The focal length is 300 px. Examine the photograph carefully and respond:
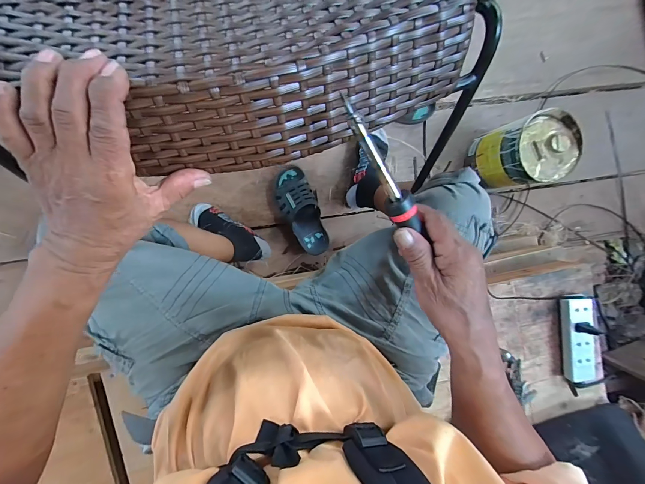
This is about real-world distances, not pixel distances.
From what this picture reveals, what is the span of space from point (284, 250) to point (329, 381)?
0.58 m

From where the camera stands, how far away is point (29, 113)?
19.6 centimetres

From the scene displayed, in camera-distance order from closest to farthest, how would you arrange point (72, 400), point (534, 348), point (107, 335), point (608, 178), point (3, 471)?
1. point (3, 471)
2. point (107, 335)
3. point (72, 400)
4. point (534, 348)
5. point (608, 178)

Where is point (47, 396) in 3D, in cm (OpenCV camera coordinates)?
(-22.0, 12.3, 24.0)

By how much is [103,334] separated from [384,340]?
1.194 feet

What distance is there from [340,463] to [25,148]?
322 mm

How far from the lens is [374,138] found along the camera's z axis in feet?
2.67

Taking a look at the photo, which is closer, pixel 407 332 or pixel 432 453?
pixel 432 453

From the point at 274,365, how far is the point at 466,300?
198mm

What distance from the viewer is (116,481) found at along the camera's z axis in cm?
53.1

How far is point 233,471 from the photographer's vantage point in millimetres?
225

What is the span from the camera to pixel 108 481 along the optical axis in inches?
20.94

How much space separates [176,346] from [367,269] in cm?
29.3

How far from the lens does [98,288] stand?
0.25 metres

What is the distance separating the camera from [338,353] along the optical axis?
0.34m

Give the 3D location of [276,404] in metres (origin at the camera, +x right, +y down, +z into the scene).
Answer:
(-0.043, 0.153, 0.282)

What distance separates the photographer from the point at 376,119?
27.6 centimetres

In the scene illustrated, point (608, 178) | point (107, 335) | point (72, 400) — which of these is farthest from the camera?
point (608, 178)

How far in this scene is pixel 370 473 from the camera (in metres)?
0.22

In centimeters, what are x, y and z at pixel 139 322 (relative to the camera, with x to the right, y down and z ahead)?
(-23.5, 10.4, 38.6)

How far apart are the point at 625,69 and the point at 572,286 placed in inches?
31.61

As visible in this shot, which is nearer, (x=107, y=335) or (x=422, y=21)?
(x=422, y=21)
